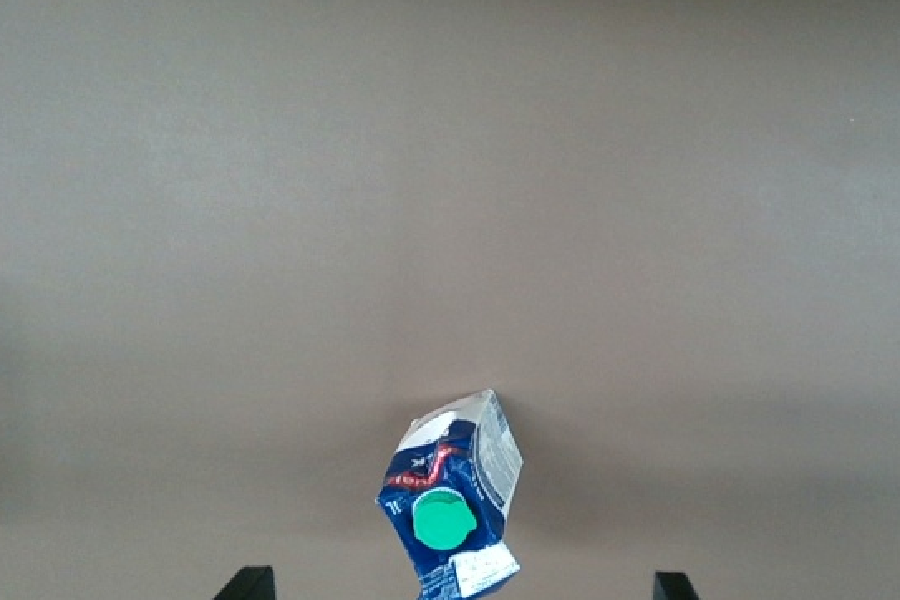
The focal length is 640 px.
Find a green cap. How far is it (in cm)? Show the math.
Pixel: (445, 517)
Edges: (419, 497), (463, 541)
Apparent size = √((463 - 419)² + (541 - 497)²) = 62 px
Physical size ≈ 3.4 cm
Depth = focal length × physical size / apparent size = 640 × 3.4 / 62 = 35.1 cm
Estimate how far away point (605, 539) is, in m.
0.551
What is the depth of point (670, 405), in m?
0.533
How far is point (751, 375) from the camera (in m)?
0.528
